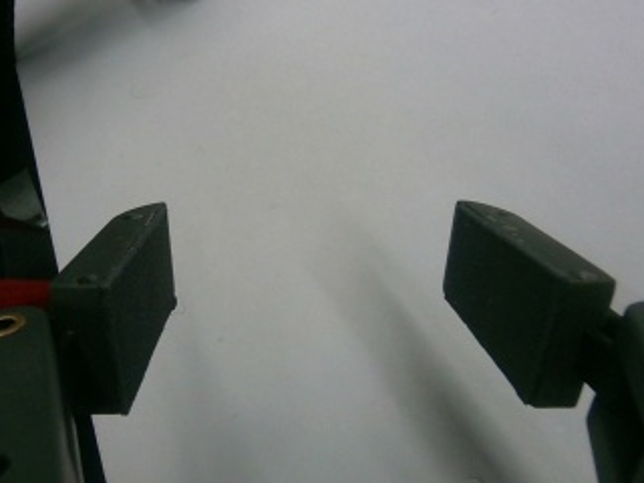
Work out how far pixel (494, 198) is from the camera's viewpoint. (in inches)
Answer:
6.3 in.
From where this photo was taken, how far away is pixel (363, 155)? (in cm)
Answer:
18.7 cm.
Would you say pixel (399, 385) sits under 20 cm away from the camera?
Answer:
Yes.
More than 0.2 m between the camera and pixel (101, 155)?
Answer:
Yes.
